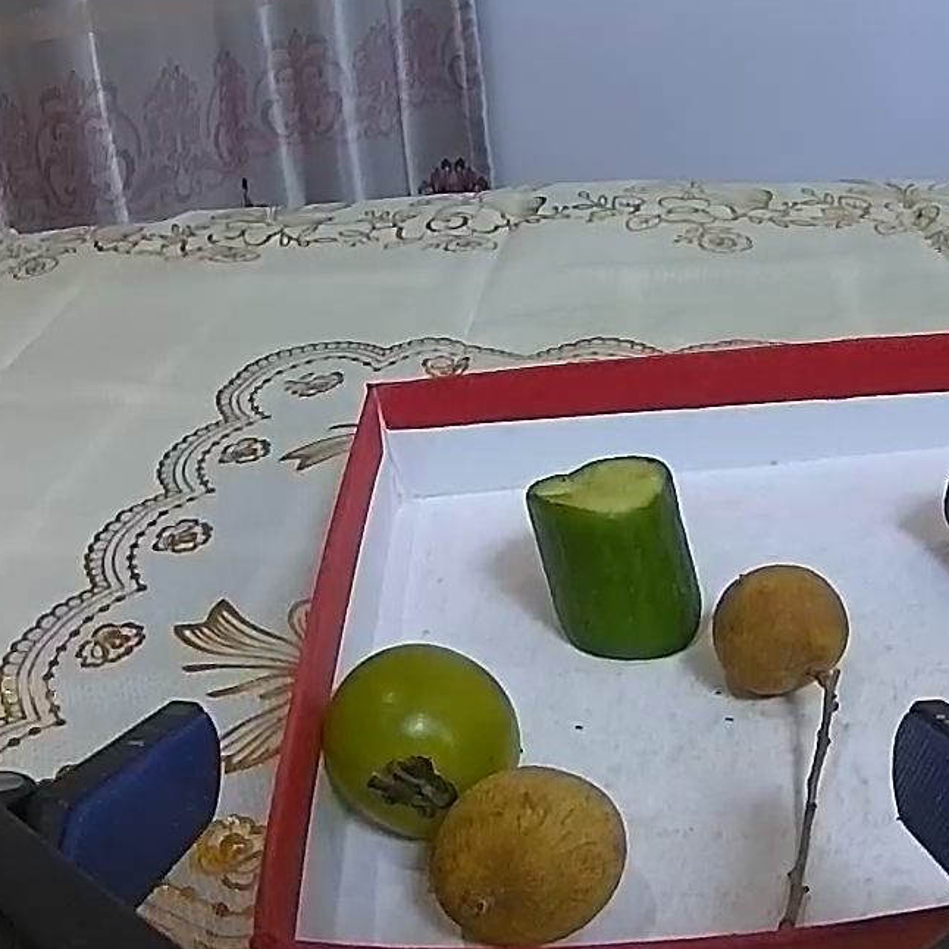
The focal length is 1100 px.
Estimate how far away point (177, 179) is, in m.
0.95
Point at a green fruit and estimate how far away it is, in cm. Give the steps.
Location: (417, 722)
Endpoints: (340, 795), (485, 671)
Apparent size = √((485 − 340)² + (795 − 671)²) = 191 px
True size ≈ 3.4 cm
Distance = focal length × true size / apparent size = 1100 × 3.4 / 191 = 19.6 cm
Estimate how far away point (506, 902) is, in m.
0.16
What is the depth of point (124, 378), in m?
0.41
